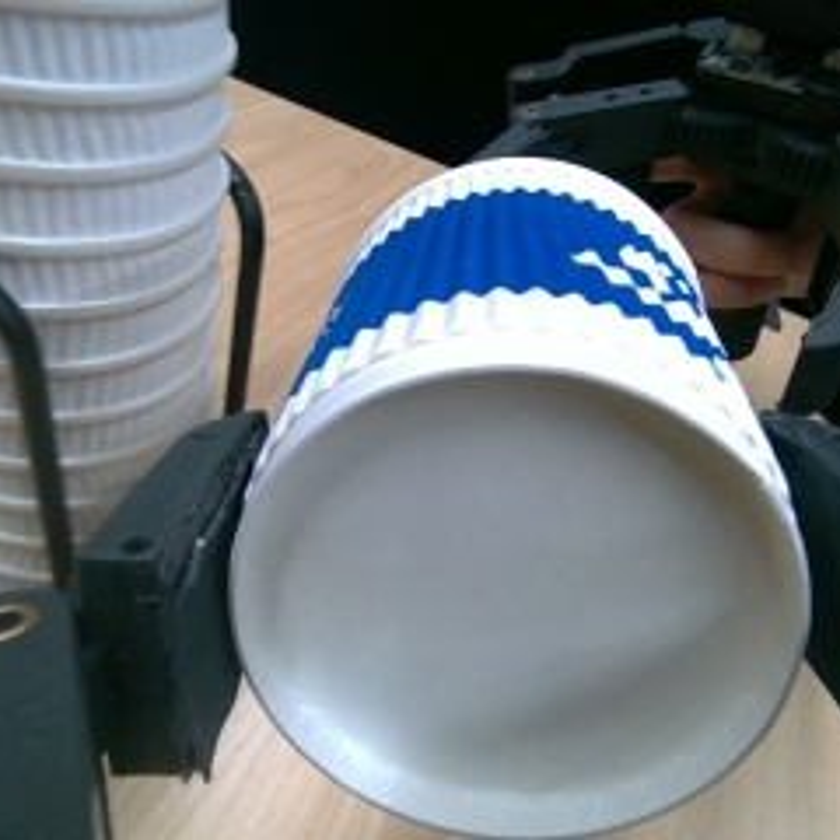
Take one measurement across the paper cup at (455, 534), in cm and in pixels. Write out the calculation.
True size: about 5.4 cm
Opposite edges: (236, 629), (747, 409)
Apparent size = sqrt((747 - 236)^2 + (629 - 409)^2) = 556 px
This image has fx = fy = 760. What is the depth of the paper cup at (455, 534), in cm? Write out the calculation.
Depth = focal length * true size / apparent size = 760 * 5.4 / 556 = 7.4 cm
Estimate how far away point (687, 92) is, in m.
0.205
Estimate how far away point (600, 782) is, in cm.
7.9
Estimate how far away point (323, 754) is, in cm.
7.9
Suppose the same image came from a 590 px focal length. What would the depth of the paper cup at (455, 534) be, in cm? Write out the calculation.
Depth = focal length * true size / apparent size = 590 * 5.4 / 556 = 5.7 cm
